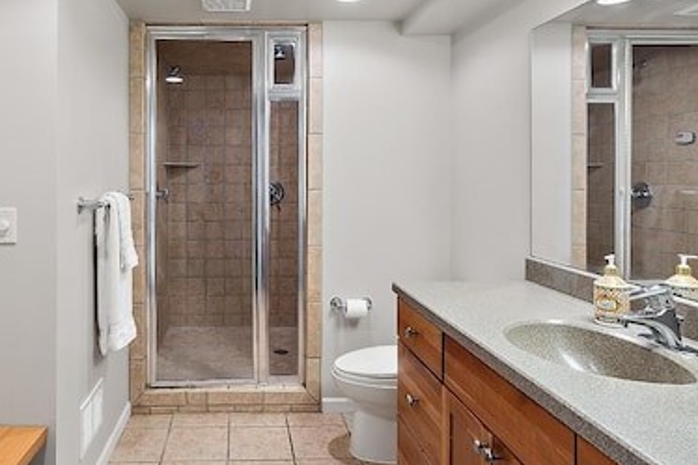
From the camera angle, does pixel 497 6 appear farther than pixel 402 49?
No

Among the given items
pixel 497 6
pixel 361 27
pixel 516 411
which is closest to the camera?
pixel 516 411

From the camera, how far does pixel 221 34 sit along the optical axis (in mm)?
3072

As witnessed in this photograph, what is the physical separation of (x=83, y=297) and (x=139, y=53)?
1503 mm

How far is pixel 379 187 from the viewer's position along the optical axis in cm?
321

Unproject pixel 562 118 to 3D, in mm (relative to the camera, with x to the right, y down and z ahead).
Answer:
(803, -451, 2251)

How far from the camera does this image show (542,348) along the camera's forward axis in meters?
1.82

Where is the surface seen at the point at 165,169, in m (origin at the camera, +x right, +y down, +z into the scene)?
(-1.09, -0.38, 3.10)

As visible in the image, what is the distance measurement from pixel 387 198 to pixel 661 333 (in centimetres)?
176

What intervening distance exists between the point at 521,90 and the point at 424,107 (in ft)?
2.59

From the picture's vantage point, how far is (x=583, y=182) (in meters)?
2.18

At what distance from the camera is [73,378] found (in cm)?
201

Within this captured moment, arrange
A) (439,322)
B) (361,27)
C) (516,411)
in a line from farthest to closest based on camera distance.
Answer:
(361,27) → (439,322) → (516,411)

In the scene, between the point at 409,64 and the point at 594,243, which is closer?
the point at 594,243

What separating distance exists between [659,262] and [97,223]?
6.65 ft

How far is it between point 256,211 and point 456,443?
6.15ft

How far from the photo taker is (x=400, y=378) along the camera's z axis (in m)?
2.31

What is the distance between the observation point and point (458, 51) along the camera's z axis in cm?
313

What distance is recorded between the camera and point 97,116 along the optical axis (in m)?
2.25

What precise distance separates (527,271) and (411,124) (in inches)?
43.0

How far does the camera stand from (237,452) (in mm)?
2755

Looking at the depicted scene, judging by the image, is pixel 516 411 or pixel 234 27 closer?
pixel 516 411

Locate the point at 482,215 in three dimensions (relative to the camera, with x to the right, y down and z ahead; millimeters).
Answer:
(647, -99, 2920)
